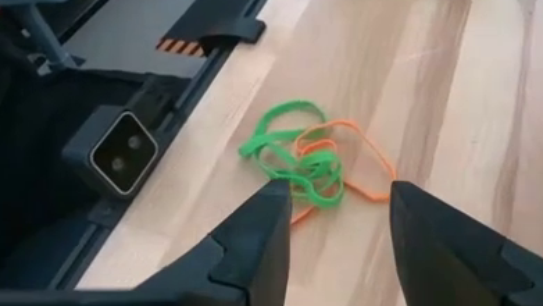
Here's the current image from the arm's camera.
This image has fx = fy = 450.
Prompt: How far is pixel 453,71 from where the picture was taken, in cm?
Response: It's roughly 30.7 centimetres from the lens.

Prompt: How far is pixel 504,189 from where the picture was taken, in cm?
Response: It's roughly 24.7 centimetres from the lens.

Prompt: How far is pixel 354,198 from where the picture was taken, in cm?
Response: It's roughly 26.9 centimetres from the lens.

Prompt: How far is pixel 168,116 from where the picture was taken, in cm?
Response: It's roughly 35.3 centimetres from the lens.

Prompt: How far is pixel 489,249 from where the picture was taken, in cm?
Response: It's roughly 6.9 centimetres from the lens.

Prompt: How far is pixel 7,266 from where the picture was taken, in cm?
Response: It's roughly 57.2 centimetres from the lens.

